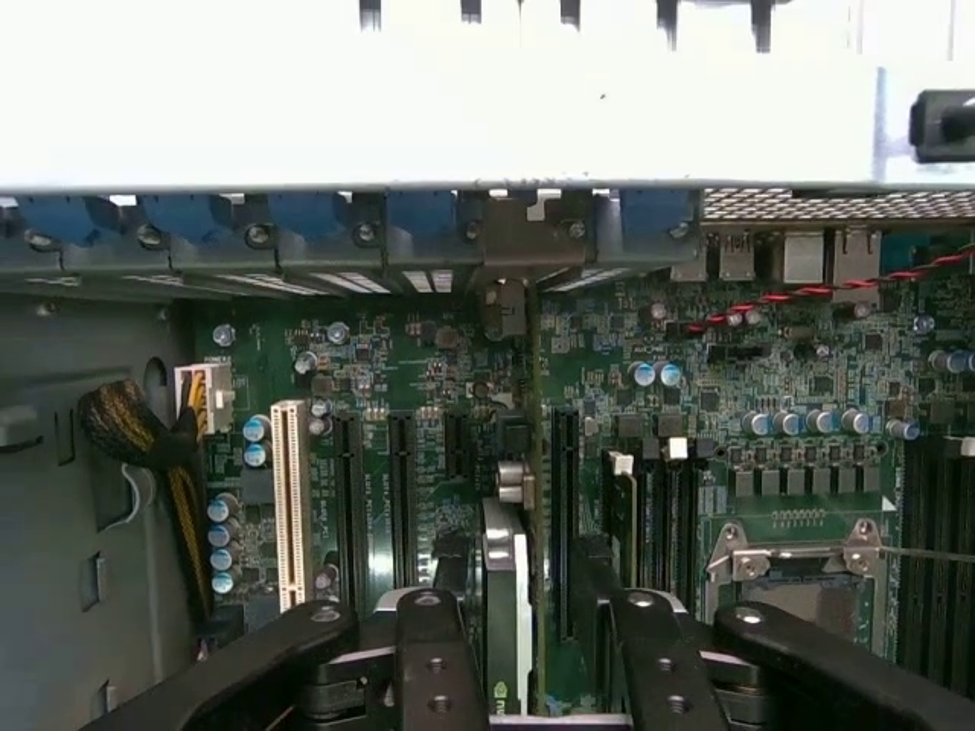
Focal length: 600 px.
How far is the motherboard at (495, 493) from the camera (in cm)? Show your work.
Actual span ≈ 29.6 cm
Opposite edges: (212, 531), (964, 431)
Apparent span = √((964 - 212)² + (531 - 431)²) = 759 px
Distance = focal length · actual span / apparent span = 600 · 29.6 / 759 = 23.4 cm
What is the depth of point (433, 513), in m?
0.230
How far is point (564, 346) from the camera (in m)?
0.228
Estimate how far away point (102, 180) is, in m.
0.073
